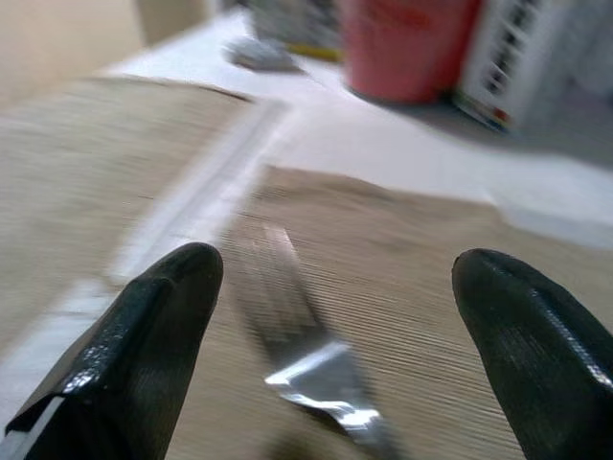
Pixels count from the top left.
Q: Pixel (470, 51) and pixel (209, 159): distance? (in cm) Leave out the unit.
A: 17.6
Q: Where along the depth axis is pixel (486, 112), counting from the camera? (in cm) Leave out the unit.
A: 24.9
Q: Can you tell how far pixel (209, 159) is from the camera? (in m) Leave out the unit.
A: 0.221
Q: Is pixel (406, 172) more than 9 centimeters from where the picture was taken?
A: yep
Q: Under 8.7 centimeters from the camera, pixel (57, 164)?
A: nope
